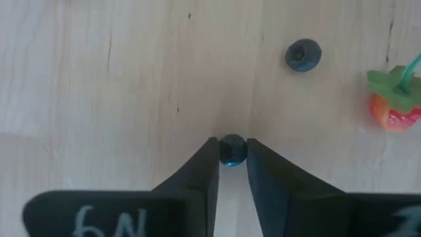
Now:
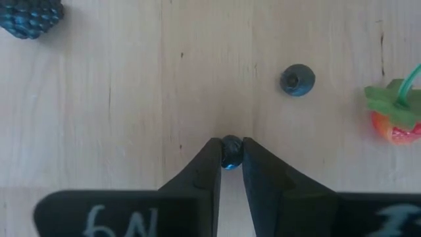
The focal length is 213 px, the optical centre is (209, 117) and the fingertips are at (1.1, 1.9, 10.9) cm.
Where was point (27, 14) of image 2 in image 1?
out of view
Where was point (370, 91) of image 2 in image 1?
[373, 75]
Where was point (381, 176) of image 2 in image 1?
[370, 159]
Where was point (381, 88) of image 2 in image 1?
[384, 73]
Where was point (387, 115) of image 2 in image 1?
[387, 98]
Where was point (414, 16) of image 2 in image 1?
out of view
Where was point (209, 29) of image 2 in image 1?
out of view
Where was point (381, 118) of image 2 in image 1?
[380, 101]
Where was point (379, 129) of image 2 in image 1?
[376, 112]
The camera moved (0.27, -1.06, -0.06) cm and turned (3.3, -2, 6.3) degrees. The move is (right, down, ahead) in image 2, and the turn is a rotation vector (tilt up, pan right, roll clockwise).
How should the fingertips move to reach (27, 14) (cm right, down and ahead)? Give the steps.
Match in image 1: out of view, so can't triangulate
Estimated depth ~ 9.5 cm
Right of the camera ~ -8.3 cm
Down from the camera ~ -4.7 cm
From the fingertips = (right, down, depth) - fingertips = (-8.3, -4.7, 9.5) - (1.1, 1.9, 10.9) = (-9.4, -6.6, -1.4) cm
Between the fingers? no
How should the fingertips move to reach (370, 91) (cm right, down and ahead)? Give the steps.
Match in image 1: (373, 75)
Lens distortion: small
With the camera's turn undone = (373, 75) rotated by (-3.3, 2, -6.3) degrees = (378, 68)
Disparity in y = 68 - 91 = -23 px
Pixels from centre = 68 - 117 = -49 px
Depth = (focal length * move down - pixels from centre * move ahead) / disparity = (213 * (-1.06) - (-49) * (-0.06)) / (-23) = (-225.78 - 2.94) / (-23) = -228.72 / (-23) = 9.9 cm
Right of the camera = (x - centre x) * depth / focal length = (370 - 209) * 9.9 / 213 = 7.5 cm
Down from the camera = (y - centre y) * depth / focal length = (91 - 117) * 9.9 / 213 = -1.2 cm
From the fingertips = (right, down, depth) - fingertips = (7.5, -1.2, 9.9) - (1.1, 1.9, 10.9) = (6.4, -3.1, -1.0) cm
Between the fingers? no
